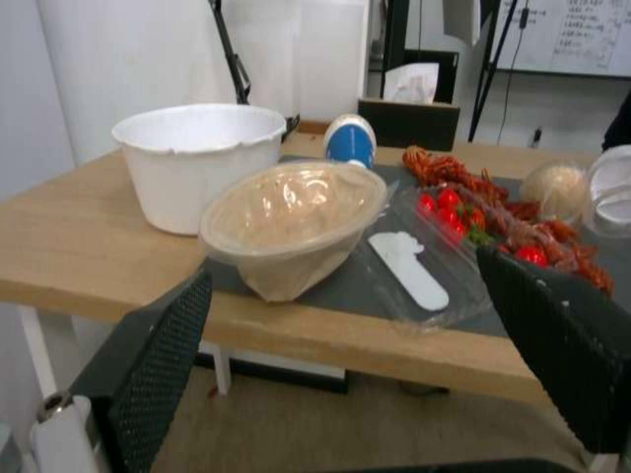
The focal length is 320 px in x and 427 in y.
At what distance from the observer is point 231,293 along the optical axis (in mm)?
321

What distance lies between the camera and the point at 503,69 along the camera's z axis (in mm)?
2322

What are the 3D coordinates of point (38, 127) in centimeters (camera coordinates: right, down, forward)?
(-77.0, -23.3, 88.2)

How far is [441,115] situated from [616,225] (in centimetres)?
36.5

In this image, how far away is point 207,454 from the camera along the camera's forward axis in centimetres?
100.9

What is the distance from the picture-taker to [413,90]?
2.478ft

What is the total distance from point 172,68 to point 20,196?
1.673 ft

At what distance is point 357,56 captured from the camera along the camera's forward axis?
76.7 cm

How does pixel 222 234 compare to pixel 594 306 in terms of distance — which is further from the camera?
pixel 222 234

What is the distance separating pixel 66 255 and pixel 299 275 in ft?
0.929

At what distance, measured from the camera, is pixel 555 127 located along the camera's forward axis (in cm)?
257.6

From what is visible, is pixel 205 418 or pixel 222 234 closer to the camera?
pixel 222 234

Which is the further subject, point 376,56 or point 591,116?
point 591,116

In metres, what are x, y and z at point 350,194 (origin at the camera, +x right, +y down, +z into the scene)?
(0.042, -0.040, 0.383)

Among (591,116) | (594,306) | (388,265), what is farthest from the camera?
(591,116)

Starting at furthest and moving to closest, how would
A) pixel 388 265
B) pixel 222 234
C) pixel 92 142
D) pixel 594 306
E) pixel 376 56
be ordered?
pixel 376 56, pixel 92 142, pixel 388 265, pixel 222 234, pixel 594 306

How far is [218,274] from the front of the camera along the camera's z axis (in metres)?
0.345

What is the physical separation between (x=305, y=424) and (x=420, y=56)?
2274 millimetres

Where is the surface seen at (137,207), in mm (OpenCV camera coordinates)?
(-262, -35, 471)

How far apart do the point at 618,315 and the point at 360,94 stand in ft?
2.609

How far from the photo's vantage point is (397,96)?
76.6 cm

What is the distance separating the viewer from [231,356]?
1.225 metres

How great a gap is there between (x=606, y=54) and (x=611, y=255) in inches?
102.85
